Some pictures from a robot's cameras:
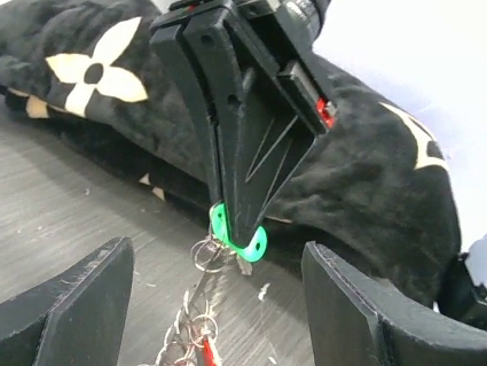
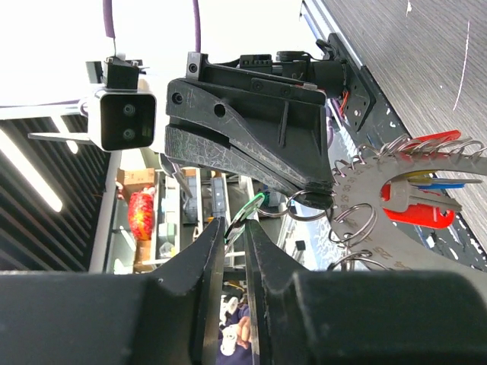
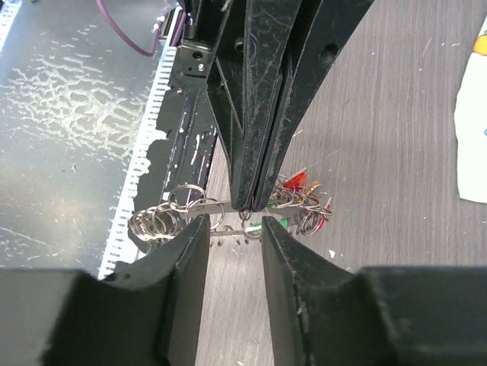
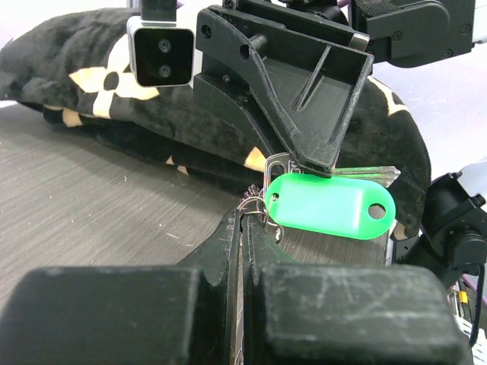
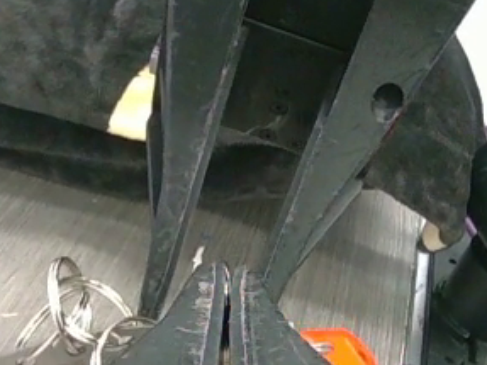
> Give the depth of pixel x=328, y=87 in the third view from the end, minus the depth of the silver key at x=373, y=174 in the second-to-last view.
34.2 cm
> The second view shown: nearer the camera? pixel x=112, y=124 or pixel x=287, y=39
Pixel x=112, y=124
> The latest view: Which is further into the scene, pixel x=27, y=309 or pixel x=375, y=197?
Pixel x=375, y=197
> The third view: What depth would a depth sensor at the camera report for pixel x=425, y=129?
42.3 cm
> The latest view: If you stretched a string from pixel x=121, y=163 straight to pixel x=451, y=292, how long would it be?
24.2 cm
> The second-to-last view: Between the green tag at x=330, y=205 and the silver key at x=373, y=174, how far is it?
2.4 cm
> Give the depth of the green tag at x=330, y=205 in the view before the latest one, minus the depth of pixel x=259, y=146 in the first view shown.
-14.1 cm
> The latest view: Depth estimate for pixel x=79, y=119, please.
41.3 cm
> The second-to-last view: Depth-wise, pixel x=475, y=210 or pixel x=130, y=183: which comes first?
Pixel x=475, y=210
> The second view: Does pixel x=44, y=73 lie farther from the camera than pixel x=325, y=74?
Yes
